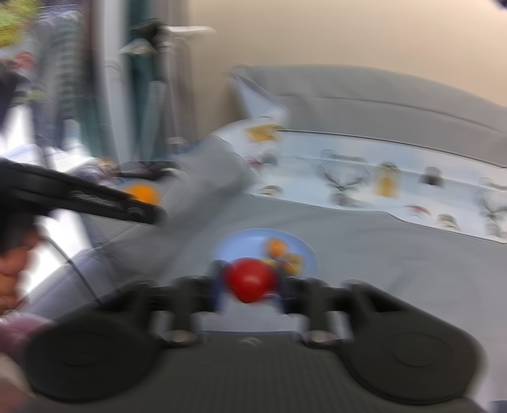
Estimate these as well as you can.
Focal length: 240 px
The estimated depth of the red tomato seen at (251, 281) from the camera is 0.123 m.
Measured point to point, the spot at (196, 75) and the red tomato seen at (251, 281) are 1.190 m apart.
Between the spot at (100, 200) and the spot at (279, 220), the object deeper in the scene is the spot at (279, 220).
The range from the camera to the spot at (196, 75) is 1.028 m.
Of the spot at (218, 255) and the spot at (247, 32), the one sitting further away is the spot at (247, 32).
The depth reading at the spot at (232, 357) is 0.050 m.
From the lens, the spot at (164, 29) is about 0.610 m away.
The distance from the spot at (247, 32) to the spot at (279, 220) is 0.835 m.
